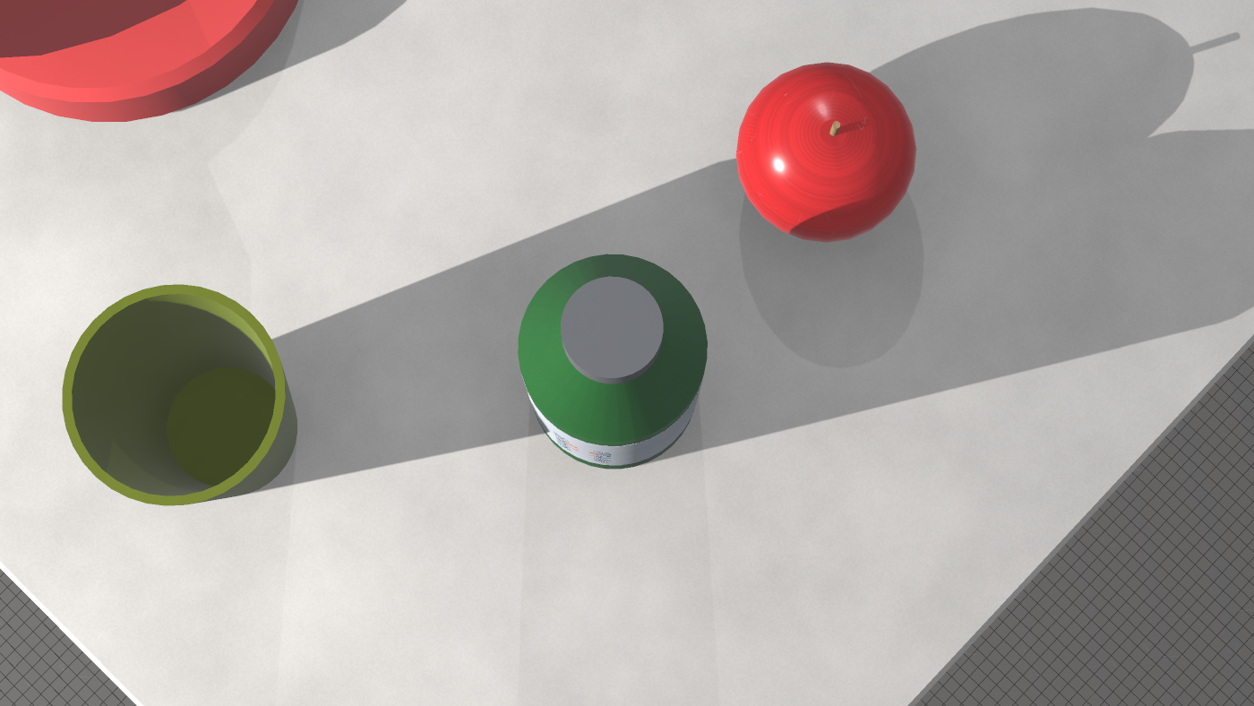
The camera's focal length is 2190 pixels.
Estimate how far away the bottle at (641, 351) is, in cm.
67.2
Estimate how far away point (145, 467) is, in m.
0.718
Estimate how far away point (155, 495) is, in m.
0.669
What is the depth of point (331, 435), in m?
0.767
